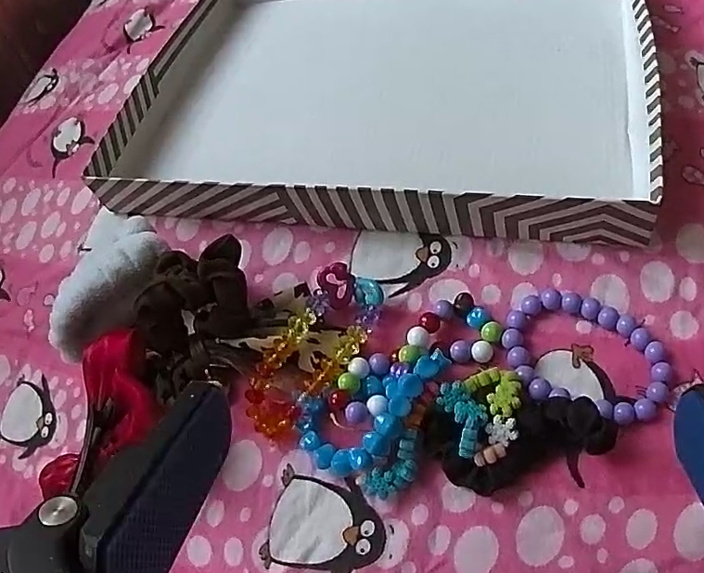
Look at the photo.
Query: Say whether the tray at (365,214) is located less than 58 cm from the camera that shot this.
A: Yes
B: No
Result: A: Yes
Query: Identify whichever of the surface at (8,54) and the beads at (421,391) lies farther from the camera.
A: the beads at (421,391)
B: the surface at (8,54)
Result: B: the surface at (8,54)
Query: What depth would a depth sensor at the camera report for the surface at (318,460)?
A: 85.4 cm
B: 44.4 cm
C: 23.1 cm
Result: C: 23.1 cm
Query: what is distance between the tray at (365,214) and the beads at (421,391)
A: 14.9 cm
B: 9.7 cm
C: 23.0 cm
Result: B: 9.7 cm
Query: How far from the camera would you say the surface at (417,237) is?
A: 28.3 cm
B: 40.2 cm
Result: A: 28.3 cm
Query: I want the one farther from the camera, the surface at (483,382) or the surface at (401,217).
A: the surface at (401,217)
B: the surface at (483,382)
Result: A: the surface at (401,217)
